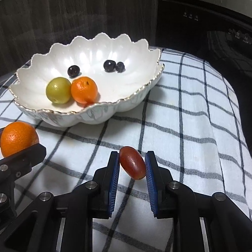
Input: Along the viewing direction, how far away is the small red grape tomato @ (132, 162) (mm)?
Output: 115
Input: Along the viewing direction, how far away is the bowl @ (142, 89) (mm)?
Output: 185
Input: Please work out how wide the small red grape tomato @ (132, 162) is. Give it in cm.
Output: 1.7
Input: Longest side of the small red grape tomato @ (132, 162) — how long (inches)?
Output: 1.2
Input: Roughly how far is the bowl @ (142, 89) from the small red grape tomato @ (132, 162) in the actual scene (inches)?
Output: 3.8
